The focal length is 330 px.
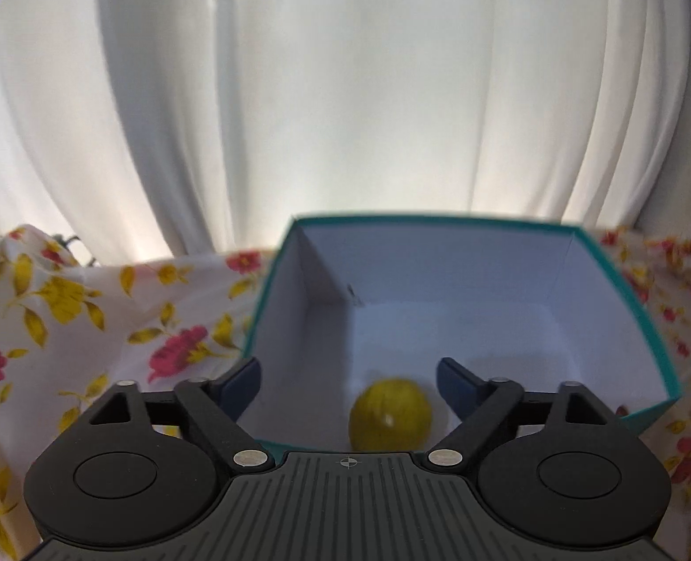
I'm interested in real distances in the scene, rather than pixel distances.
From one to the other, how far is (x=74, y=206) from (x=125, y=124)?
170 mm

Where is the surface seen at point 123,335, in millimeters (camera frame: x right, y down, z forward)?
(-261, 63, 321)

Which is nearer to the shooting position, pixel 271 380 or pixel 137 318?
pixel 271 380

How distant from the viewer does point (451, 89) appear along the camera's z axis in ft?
1.034

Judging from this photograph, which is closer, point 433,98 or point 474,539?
point 474,539

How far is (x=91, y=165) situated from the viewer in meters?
0.310

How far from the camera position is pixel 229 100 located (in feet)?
0.931

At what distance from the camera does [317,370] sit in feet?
0.964

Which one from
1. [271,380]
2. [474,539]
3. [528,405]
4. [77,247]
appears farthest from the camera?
[77,247]

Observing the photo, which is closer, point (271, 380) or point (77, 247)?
point (271, 380)

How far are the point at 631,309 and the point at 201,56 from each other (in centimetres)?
44.8

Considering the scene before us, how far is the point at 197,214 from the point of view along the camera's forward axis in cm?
37.9

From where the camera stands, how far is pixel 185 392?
0.086 metres

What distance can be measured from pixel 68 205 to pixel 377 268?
16.80 inches

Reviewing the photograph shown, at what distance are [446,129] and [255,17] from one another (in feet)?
0.811

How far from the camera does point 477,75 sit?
0.304 meters

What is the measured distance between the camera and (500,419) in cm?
7.3

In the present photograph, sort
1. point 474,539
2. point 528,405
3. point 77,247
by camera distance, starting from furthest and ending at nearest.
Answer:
point 77,247 > point 528,405 > point 474,539

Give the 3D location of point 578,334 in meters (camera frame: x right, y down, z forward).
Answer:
(0.233, 0.054, 0.269)

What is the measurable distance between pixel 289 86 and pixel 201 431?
1.062 ft

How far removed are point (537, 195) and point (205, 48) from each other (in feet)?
1.526

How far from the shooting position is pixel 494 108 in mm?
331

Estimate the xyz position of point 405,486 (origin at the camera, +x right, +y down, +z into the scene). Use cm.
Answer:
(1.1, 3.9, 5.3)
